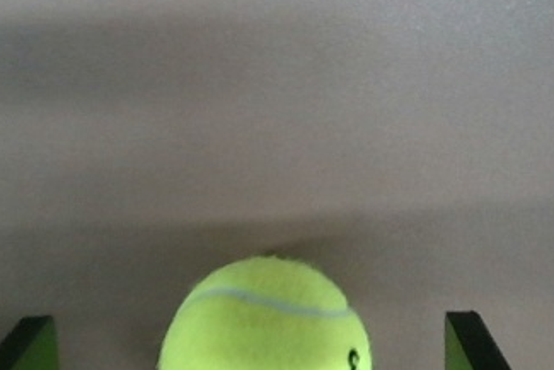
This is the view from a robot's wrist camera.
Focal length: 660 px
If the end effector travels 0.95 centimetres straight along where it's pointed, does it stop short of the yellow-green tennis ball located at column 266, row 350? yes
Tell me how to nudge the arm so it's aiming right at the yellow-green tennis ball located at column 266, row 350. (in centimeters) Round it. right by 0 centimetres / down by 2 centimetres
